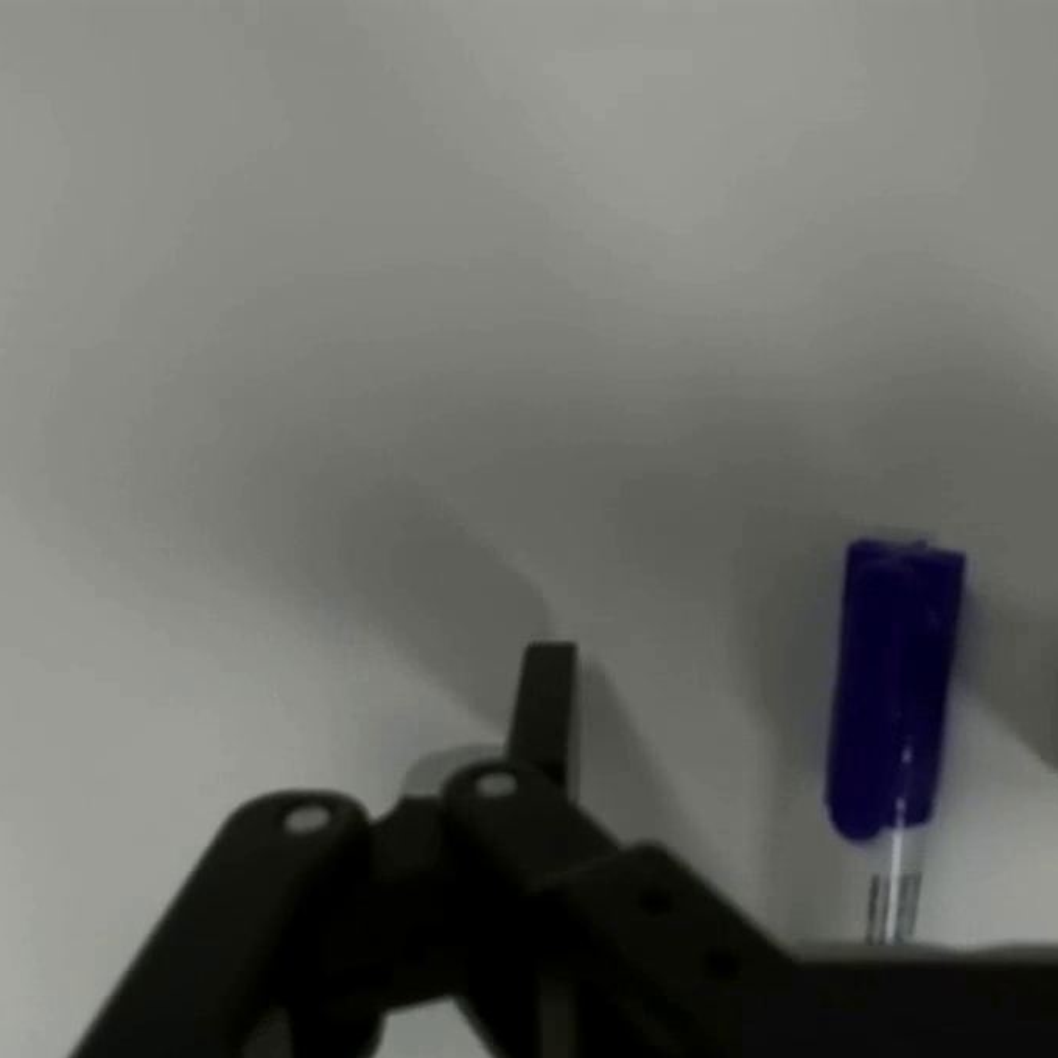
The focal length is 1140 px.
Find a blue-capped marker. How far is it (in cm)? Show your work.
Position in the image: (904, 578)
Edge pixels: (829, 735), (942, 746)
Apparent span = √((942 − 829)² + (746 − 735)²) = 114 px
Physical span ≈ 1.5 cm
Depth = focal length × physical span / apparent span = 1140 × 1.5 / 114 = 15.0 cm
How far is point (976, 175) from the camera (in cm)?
15.0
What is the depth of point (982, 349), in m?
0.156
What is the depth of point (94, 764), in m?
0.177
